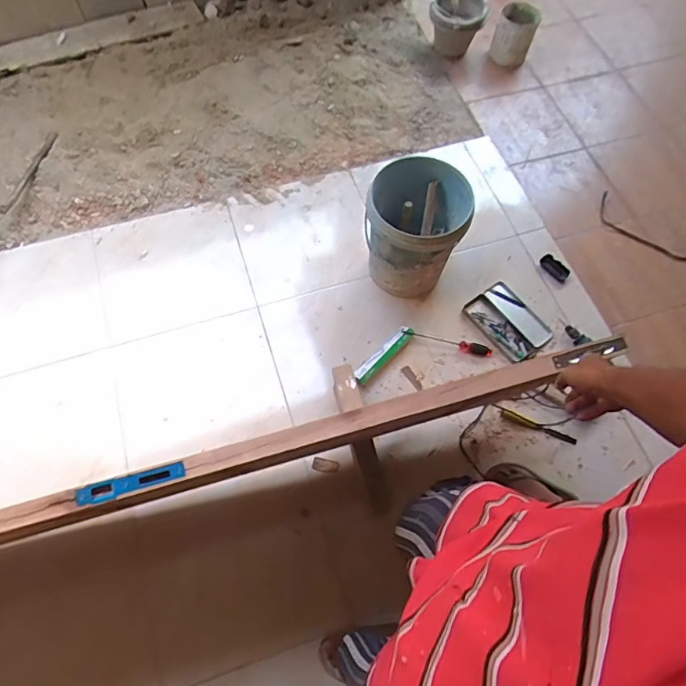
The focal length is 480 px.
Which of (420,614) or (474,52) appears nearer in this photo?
(420,614)

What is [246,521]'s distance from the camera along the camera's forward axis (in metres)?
1.389

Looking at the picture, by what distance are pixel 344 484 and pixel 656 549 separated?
48.99 inches

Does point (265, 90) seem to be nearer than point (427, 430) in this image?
No

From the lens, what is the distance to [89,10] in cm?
226.7

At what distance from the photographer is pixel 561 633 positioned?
25.7 cm

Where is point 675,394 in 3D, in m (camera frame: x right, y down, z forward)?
(0.368, 0.057, 0.537)

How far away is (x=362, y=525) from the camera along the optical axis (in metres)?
1.424

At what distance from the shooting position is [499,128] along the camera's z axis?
2.141 meters

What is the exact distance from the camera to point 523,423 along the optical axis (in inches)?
58.42

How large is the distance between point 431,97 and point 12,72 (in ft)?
6.240

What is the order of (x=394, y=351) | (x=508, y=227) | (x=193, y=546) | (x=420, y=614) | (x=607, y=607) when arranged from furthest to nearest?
(x=508, y=227), (x=394, y=351), (x=193, y=546), (x=420, y=614), (x=607, y=607)

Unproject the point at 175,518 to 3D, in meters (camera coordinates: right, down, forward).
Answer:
(-0.462, 0.484, 1.339)

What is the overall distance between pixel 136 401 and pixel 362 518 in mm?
780

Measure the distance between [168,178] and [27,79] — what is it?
933 millimetres

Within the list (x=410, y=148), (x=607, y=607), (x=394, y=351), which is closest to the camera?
(x=607, y=607)

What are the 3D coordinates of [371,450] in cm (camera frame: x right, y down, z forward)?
(8.3, 31.3, 140.9)

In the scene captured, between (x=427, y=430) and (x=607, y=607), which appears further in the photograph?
(x=427, y=430)

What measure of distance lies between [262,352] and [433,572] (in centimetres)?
114.8

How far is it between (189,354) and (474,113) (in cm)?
166.9

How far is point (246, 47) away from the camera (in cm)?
231.8

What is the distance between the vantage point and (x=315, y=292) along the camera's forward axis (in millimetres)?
1686

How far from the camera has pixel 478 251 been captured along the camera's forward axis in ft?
5.715
